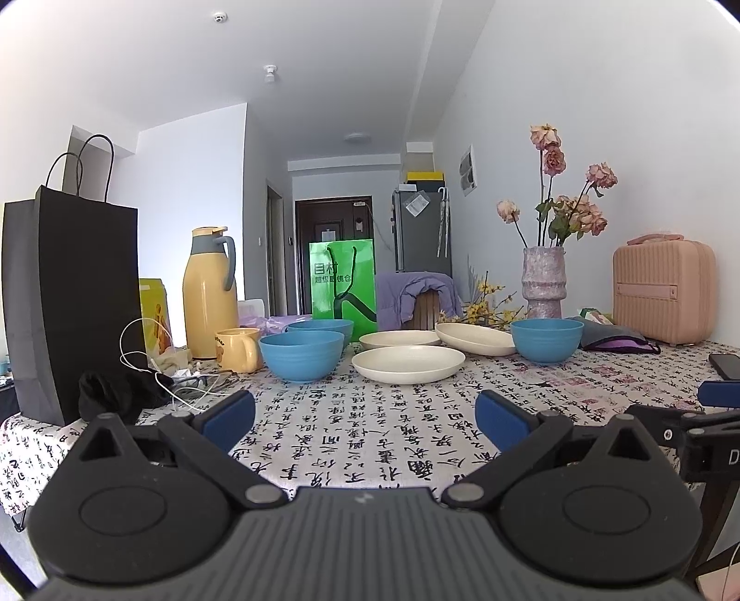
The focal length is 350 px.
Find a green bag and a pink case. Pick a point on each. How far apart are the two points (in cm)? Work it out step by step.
Green bag: pixel (342, 268), depth ≈ 88.1 cm
Pink case: pixel (653, 301), depth ≈ 58.3 cm
Difference in the image plane ≈ 71.8 cm
Depth difference = 88.1 − 58.3 = 29.8 cm
Total distance = √(difference in the image plane² + depth difference²) = √(71.8² + 29.8²) = 77.7 cm
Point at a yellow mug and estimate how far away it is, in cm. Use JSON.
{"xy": [237, 349], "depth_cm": 59.4}
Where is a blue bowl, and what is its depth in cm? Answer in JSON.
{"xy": [540, 341], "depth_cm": 52.4}
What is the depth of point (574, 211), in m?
0.80
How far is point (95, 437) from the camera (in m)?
0.07
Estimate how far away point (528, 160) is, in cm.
151.4
